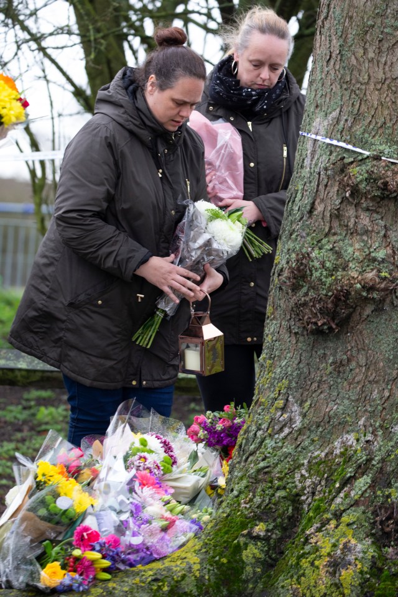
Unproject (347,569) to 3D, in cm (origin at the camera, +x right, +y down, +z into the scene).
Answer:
(38, 70, 378)

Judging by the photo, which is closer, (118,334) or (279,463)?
(279,463)

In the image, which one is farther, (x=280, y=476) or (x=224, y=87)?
(x=224, y=87)

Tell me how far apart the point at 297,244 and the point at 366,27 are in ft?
2.19

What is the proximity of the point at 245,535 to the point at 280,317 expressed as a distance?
2.56 feet

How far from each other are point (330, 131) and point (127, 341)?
1.51 metres

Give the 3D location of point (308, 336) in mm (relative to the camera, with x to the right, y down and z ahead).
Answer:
(329, 113, 4367)

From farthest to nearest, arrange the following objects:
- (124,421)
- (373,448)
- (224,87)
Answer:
(224,87) → (124,421) → (373,448)

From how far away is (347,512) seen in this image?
13.0 feet

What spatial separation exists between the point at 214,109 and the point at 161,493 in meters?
2.27

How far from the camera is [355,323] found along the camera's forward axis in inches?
165

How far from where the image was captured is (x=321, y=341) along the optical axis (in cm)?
432

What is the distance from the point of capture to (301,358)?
4.39 metres

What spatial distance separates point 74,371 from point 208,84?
1525 millimetres

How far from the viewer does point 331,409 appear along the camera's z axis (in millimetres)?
4227

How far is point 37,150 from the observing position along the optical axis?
1073 cm

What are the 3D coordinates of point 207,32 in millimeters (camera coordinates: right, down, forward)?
(55, -1754, 9625)

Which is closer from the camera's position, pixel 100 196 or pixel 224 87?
pixel 100 196

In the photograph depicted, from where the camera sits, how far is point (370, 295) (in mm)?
4109

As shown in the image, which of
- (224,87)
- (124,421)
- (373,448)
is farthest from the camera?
(224,87)

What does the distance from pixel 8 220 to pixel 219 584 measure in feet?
56.7

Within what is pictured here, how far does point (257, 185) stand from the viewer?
610 cm

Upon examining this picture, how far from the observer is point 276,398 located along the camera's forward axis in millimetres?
4437
